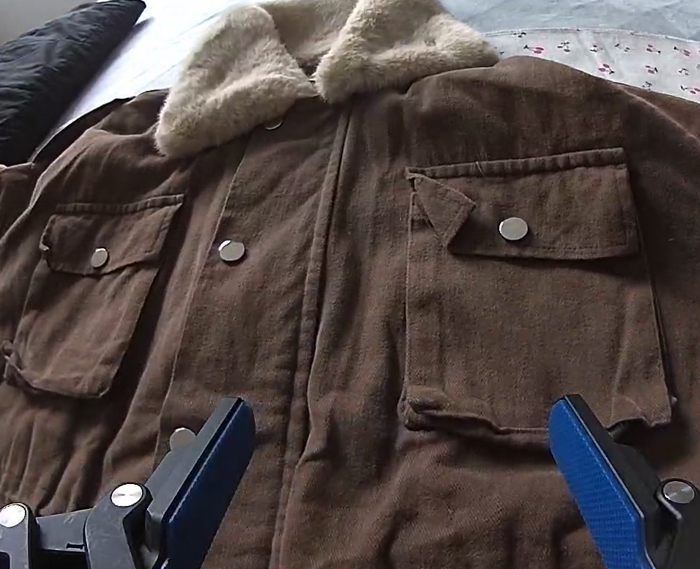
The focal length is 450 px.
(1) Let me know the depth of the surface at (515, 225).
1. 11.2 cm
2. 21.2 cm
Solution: 2.
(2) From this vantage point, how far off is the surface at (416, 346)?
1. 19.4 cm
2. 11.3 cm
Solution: 1.
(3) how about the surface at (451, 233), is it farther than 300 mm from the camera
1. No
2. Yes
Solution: 1.
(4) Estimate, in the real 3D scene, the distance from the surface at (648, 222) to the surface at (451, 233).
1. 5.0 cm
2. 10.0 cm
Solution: 2.
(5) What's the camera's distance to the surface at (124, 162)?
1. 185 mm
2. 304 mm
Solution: 2.
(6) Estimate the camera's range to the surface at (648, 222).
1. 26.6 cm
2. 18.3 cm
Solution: 2.
